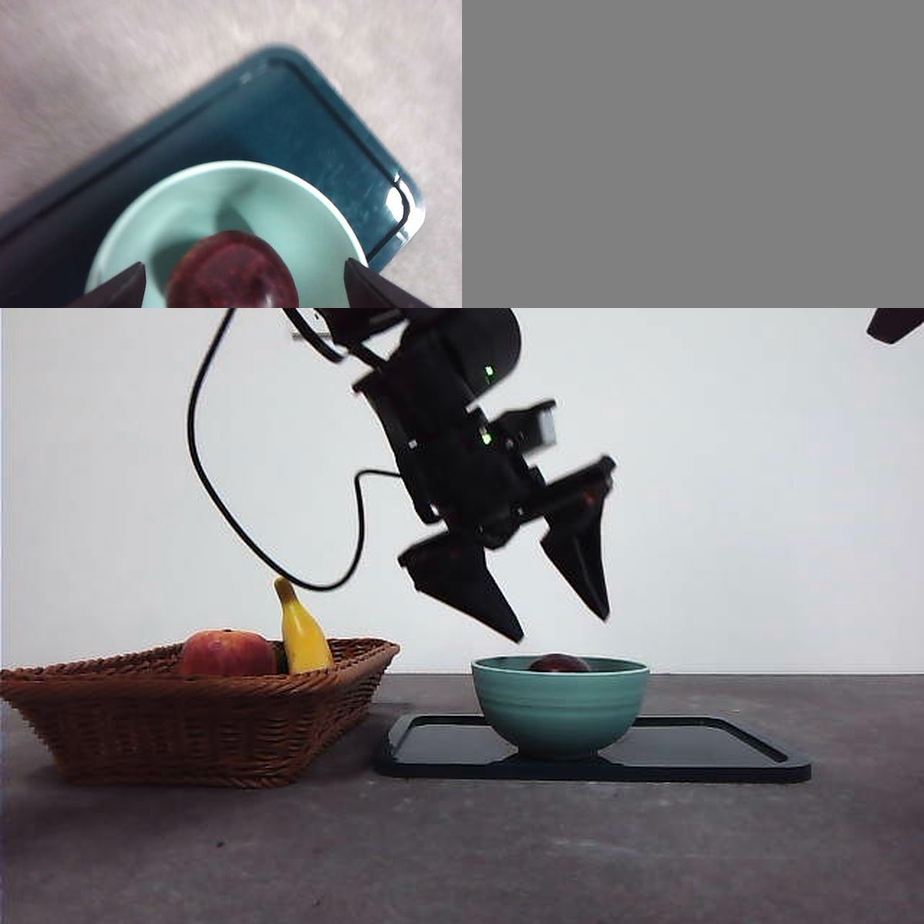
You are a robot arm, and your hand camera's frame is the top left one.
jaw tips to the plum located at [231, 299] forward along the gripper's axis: 1.6 centimeters
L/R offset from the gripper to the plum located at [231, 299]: 0.7 centimeters left
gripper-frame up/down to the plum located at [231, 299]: 2.6 centimeters down
